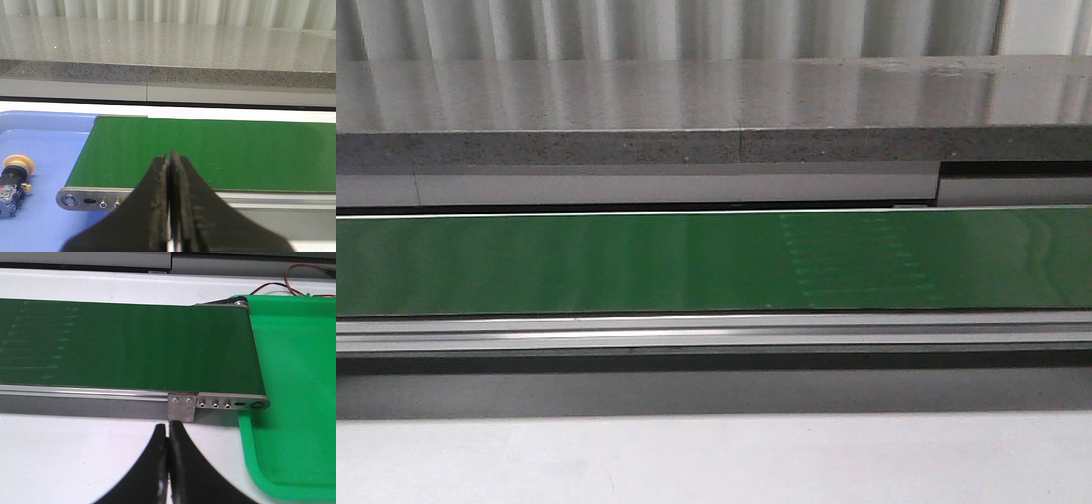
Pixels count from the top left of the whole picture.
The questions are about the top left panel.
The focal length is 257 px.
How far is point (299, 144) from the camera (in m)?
0.351
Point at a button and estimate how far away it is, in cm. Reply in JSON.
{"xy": [12, 180], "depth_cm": 31.7}
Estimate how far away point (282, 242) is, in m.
0.058
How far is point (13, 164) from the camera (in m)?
0.341
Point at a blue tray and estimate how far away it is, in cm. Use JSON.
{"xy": [47, 142], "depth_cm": 44.6}
